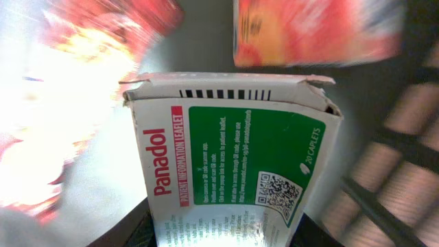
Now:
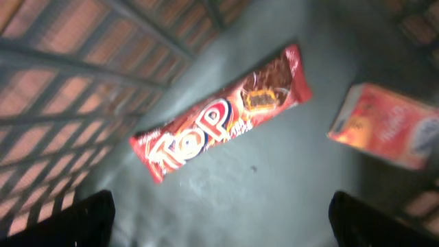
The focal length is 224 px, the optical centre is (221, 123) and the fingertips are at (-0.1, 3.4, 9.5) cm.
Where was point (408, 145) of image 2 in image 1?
[353, 21]
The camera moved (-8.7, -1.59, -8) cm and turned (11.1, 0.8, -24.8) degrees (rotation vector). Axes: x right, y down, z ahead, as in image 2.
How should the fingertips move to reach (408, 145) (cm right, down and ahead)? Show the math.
Same point in image 1: (353, 21)
Lens distortion: small
Corrected for the turn = (353, 21) rotated by (-11.1, -0.8, 24.8) degrees = (364, 128)
Parallax in x = 364 - 408 = -44 px
Pixels from centre = 364 - 221 = 143 px
Depth = (focal length × move right - pixels from centre × move ahead) / parallax = (224 × (-8.7) - 143 × (-8)) / (-44) = (-1948.8 - (-1144)) / (-44) = -804.8 / (-44) = 18.3 cm
Right of the camera ≈ 15.5 cm
Down from the camera ≈ 1.8 cm
Offset = (right, down, depth) - fingertips = (15.5, 1.8, 18.3) - (-0.1, 3.4, 9.5) = (15.6, -1.6, 8.8) cm
Between the fingers? no
